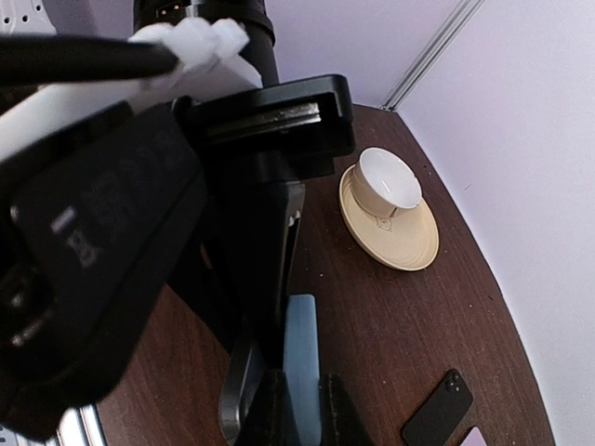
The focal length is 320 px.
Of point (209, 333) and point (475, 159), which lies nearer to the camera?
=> point (209, 333)
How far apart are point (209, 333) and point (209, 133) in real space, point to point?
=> 260mm
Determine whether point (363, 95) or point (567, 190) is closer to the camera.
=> point (567, 190)
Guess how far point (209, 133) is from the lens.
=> 88mm
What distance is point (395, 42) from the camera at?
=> 619mm
